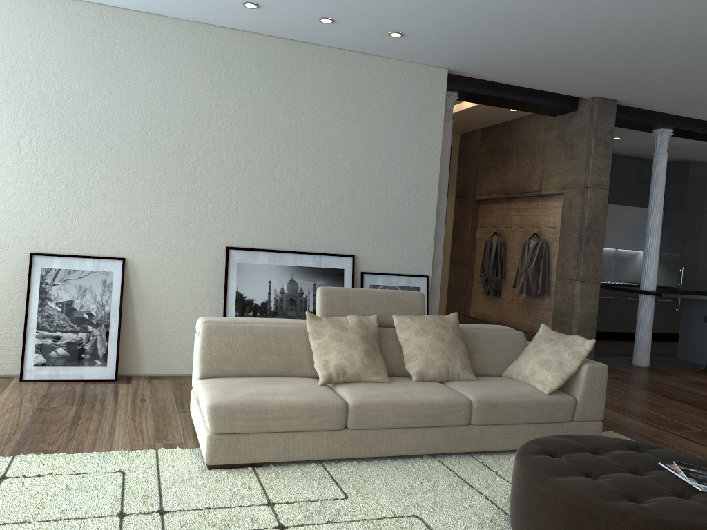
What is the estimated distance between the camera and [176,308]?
5212 millimetres

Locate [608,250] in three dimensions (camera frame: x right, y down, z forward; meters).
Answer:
(4.37, -0.24, 10.48)

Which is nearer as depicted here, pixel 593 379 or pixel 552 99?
pixel 593 379

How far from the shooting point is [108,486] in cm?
290

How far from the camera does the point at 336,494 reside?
3.01 meters

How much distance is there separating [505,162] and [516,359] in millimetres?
4340

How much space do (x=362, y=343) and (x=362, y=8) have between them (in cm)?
250

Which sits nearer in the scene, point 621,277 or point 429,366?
point 429,366

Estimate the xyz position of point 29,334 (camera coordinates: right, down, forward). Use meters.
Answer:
(-2.51, 0.54, 4.74)

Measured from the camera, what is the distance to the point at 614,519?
2.25 meters

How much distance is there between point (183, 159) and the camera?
5154mm

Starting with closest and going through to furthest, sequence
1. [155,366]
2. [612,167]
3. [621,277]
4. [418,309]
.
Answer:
[418,309]
[155,366]
[612,167]
[621,277]

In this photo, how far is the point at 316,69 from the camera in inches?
216

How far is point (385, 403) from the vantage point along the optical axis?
3493mm

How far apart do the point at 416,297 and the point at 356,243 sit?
4.96ft

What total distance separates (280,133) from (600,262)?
3.73 m

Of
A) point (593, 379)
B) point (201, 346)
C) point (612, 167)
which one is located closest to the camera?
point (201, 346)

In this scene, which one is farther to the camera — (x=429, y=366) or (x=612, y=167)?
(x=612, y=167)

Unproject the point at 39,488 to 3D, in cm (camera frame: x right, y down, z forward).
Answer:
(-145, 103, 282)

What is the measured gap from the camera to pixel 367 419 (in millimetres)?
3447

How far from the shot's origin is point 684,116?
730 centimetres

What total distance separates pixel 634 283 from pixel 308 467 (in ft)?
29.0

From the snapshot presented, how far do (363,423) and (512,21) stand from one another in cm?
316
